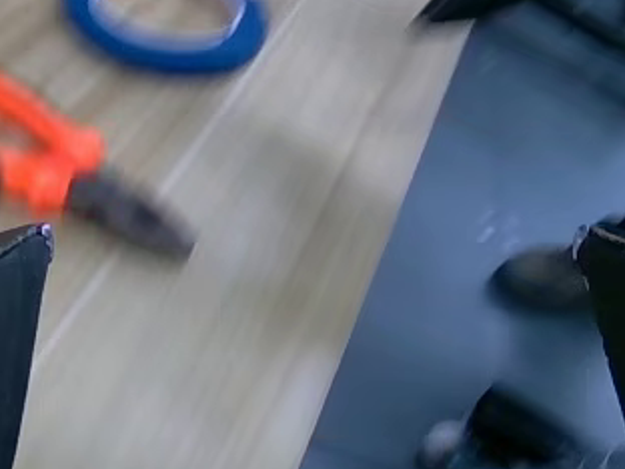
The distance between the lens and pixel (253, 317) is 30 cm.
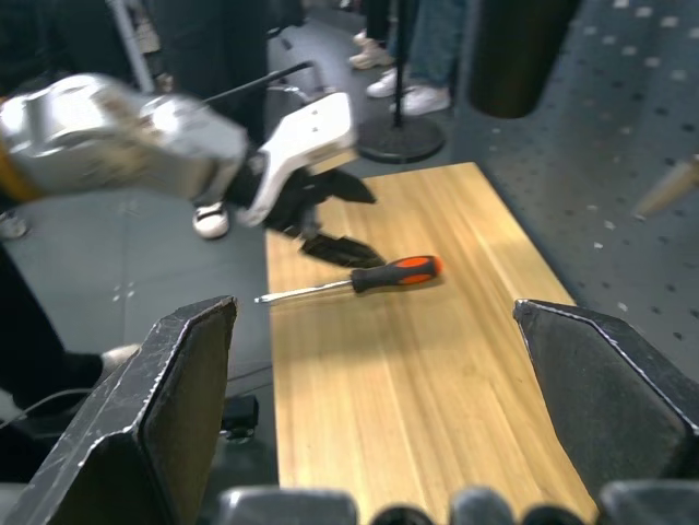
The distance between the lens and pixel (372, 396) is 34 cm.
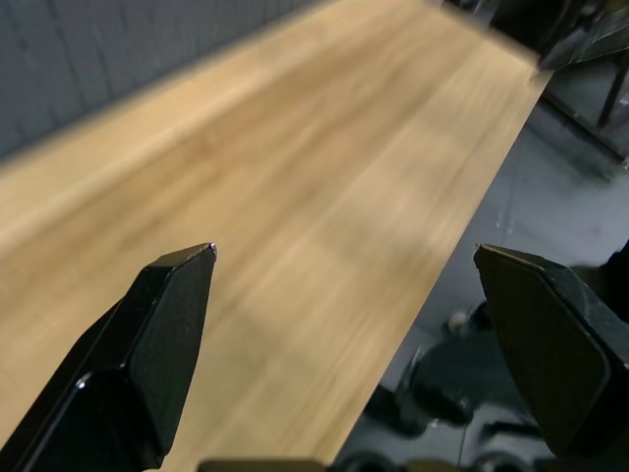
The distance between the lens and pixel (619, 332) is 6 cm.
